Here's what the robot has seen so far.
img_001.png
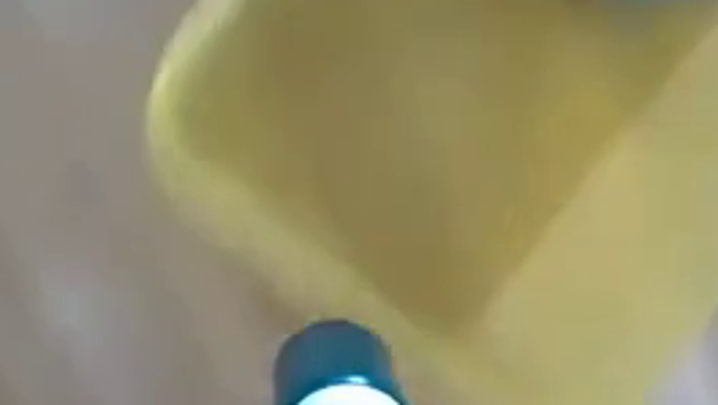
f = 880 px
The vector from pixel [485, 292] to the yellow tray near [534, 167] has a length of 1.5 inches.
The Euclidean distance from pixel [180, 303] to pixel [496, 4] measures 4.7 inches.
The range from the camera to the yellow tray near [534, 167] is 10.3 inches.
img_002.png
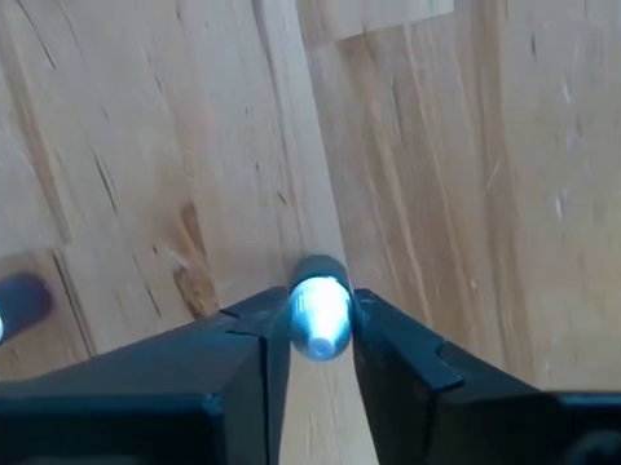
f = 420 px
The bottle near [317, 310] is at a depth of 3.9 inches.
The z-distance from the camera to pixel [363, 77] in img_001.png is 9.6 inches.
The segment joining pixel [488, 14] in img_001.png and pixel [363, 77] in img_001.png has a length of 1.5 inches.
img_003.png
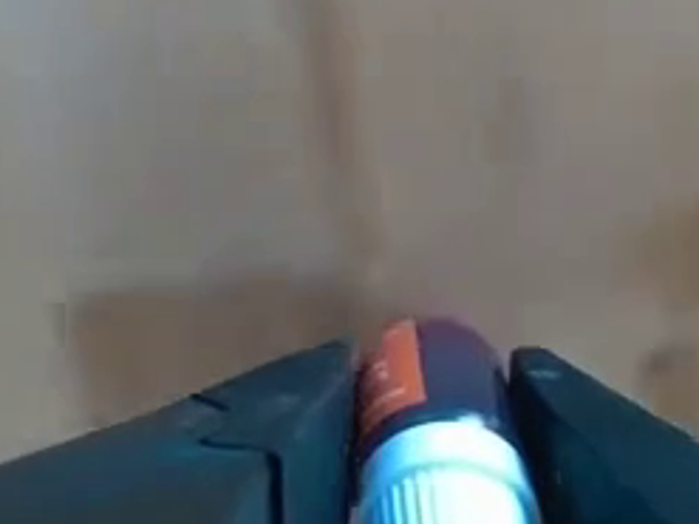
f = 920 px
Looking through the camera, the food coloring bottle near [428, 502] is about 3.2 inches away.
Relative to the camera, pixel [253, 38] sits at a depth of 4.3 inches.
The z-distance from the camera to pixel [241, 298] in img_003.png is 4.8 inches.
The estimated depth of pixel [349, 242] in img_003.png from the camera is 4.6 inches.
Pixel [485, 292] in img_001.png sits 10.3 inches from the camera.
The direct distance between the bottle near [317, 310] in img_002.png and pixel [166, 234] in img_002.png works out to 2.6 inches.
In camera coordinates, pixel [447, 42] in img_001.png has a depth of 9.8 inches.
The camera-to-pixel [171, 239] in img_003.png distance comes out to 4.7 inches.
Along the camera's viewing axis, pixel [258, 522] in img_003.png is 2.6 inches out.
